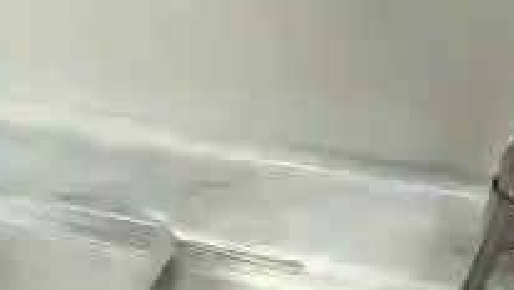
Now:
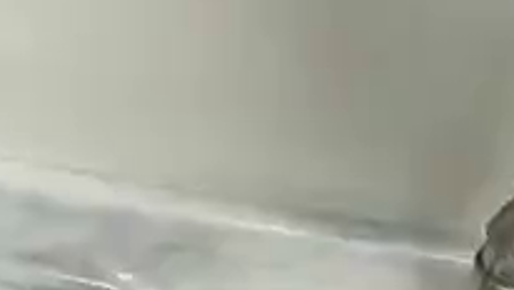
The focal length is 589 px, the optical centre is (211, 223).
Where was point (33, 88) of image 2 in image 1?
[76, 32]
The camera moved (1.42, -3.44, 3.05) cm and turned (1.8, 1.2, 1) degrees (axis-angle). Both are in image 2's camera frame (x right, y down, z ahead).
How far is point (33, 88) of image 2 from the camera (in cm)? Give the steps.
Match in image 1: (76, 32)
Lens distortion: small
With the camera's turn undone = (76, 32) rotated by (-1.8, -1.2, -1) degrees = (61, 54)
Disparity in y = 54 - 88 = -34 px
Pixels from centre = 54 - 223 = -169 px
Depth = (focal length * move down - pixels from centre * move ahead) / disparity = (589 * (-3.44) - (-169) * 3.05) / (-34) = (-2026.16 - (-515.45)) / (-34) = -1510.71 / (-34) = 44.4 cm
